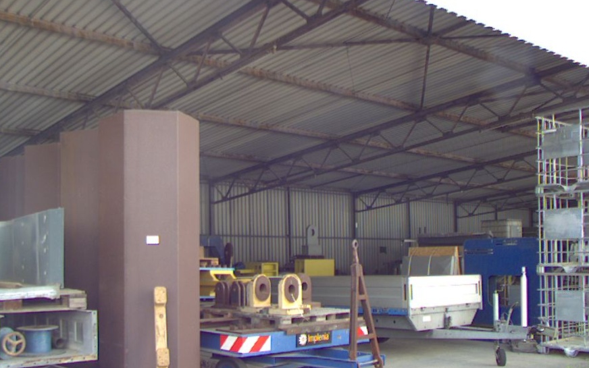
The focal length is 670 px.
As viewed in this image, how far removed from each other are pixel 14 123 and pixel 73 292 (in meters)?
11.1

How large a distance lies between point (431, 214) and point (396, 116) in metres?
14.9

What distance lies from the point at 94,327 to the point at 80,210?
165cm

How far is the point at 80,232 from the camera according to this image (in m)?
6.55

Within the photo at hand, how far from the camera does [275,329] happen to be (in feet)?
21.3

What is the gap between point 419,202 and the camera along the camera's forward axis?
31.5 metres

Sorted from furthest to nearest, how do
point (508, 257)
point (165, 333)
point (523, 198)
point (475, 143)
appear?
point (523, 198) > point (475, 143) > point (508, 257) > point (165, 333)

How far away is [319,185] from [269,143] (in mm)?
7552

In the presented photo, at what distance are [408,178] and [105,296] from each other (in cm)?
2138

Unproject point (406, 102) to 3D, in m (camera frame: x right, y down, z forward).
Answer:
(2.63, -1.84, 16.69)

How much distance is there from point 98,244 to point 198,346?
1437 millimetres

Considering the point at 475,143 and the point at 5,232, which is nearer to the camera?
the point at 5,232

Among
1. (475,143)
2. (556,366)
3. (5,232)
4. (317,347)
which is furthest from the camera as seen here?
(475,143)

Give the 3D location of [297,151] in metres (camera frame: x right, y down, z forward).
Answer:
(0.05, -0.89, 20.01)

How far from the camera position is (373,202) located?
27533 mm

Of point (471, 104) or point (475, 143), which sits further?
point (475, 143)

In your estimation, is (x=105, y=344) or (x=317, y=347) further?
(x=317, y=347)

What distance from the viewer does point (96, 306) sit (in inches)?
247

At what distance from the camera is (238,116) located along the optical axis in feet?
54.4

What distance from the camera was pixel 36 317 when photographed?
20.0 feet

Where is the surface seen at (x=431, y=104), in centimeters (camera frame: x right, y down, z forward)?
(334, -187, 1738)

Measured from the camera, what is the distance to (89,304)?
6450mm

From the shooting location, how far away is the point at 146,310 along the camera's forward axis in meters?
5.74
